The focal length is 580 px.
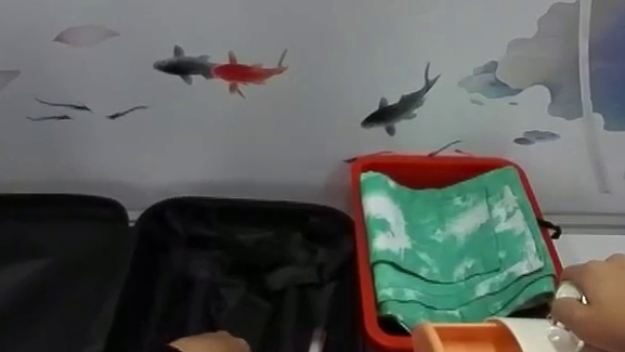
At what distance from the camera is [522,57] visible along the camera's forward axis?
839mm

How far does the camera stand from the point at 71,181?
963 mm

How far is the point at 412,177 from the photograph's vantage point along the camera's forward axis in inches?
36.50

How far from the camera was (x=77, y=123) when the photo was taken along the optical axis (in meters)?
0.887

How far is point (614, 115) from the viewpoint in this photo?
905mm

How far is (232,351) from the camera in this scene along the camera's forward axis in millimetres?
623

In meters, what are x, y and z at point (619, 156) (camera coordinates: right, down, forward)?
(0.481, -0.028, 0.956)

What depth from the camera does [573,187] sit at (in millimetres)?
1003

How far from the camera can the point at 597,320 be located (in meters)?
0.485

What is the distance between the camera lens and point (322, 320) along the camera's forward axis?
0.812 meters
